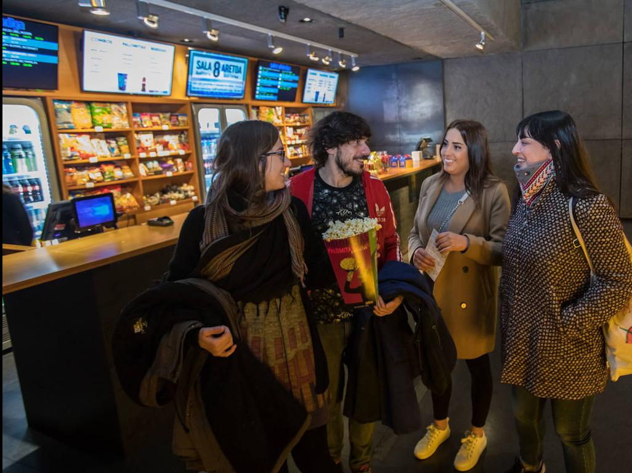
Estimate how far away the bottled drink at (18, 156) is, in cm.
488.3
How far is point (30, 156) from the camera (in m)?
4.988
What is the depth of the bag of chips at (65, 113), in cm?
516.4
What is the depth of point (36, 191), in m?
5.059
